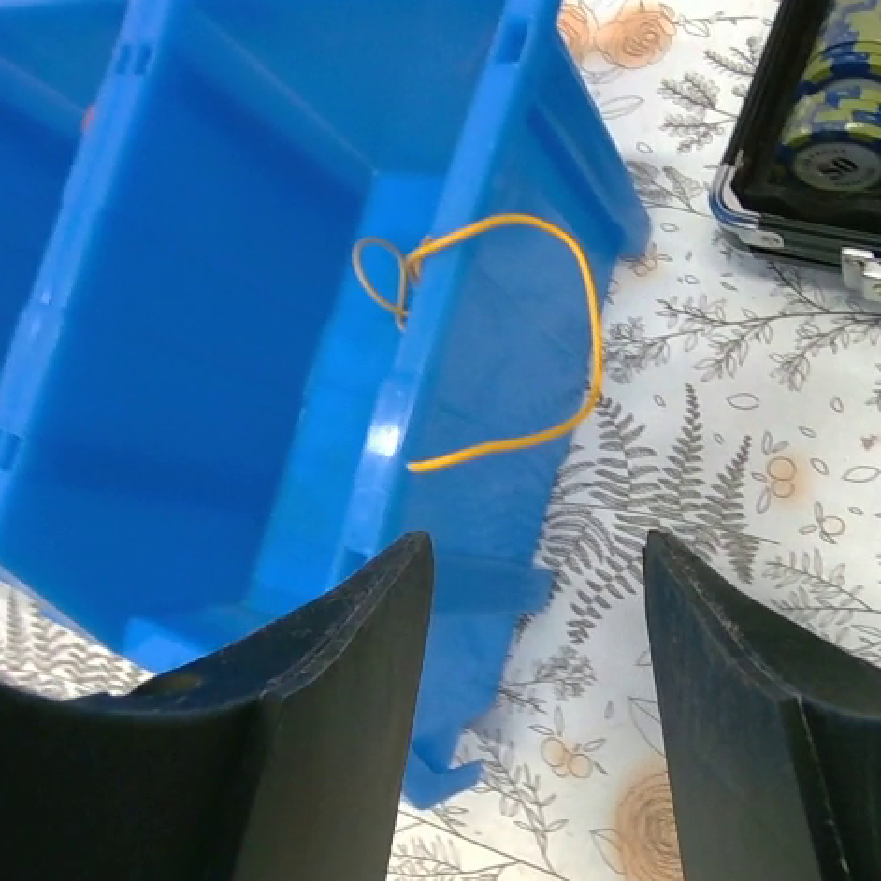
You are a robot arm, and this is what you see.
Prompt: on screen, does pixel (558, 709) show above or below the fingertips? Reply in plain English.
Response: In the camera image, pixel (558, 709) is below the fingertips.

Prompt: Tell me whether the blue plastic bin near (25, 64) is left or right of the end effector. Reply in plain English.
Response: left

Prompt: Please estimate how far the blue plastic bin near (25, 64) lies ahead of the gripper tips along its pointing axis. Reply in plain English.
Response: Something like 10.2 in.

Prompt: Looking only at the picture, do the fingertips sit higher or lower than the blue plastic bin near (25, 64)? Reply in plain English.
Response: In the picture, the fingertips appear lower than the blue plastic bin near (25, 64).

